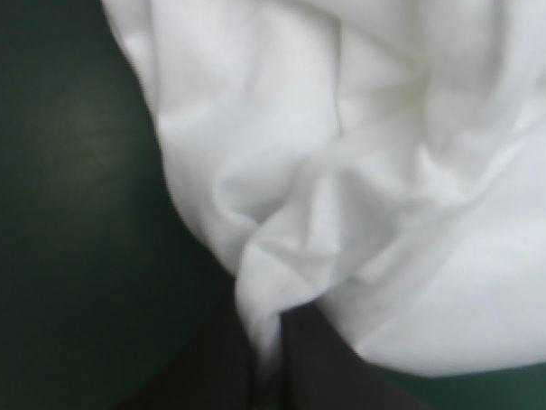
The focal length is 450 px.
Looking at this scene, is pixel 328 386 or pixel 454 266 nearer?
pixel 328 386

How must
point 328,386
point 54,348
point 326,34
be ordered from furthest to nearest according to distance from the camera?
point 54,348
point 326,34
point 328,386

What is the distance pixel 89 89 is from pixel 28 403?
0.108m

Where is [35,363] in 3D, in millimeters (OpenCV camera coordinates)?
(-75, 50, 144)

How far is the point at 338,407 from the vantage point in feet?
0.207

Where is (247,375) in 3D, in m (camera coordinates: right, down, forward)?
(-0.004, 0.028, 0.076)

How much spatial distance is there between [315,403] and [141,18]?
92 millimetres

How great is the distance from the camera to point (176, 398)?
6.5cm

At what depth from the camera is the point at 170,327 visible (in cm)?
13.8

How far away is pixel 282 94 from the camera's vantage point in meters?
0.108

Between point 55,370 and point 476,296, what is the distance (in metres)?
0.128

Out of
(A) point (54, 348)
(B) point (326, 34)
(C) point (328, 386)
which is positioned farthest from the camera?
(A) point (54, 348)

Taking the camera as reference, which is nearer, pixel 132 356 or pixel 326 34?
pixel 326 34

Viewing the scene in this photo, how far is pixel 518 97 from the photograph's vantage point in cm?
10.3

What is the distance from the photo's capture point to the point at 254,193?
0.363 feet

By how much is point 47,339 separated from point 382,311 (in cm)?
10.2

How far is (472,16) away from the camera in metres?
0.097

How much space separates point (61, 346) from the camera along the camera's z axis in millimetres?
142

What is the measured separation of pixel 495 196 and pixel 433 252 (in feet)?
0.070

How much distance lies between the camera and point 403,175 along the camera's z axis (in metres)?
0.107

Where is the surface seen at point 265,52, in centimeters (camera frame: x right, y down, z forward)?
(-0.2, -3.7, 10.7)

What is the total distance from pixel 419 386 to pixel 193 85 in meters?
0.113

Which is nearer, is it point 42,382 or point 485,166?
point 485,166
